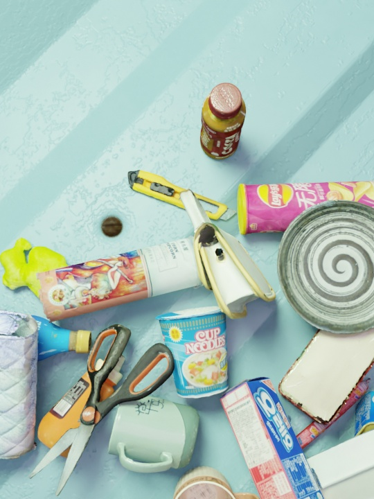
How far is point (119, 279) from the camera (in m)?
0.82
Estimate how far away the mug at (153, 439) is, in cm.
82.4
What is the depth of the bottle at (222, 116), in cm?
84.9
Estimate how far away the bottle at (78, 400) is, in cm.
85.1
